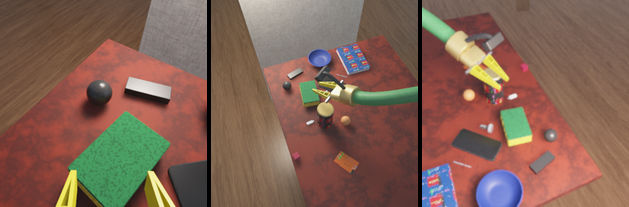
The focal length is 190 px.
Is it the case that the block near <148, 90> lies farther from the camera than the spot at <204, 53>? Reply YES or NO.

NO.

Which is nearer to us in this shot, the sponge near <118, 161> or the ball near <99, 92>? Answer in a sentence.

Pretty sure it's the sponge.

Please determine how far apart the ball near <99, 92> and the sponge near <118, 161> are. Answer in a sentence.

That's roughly 108 millimeters.

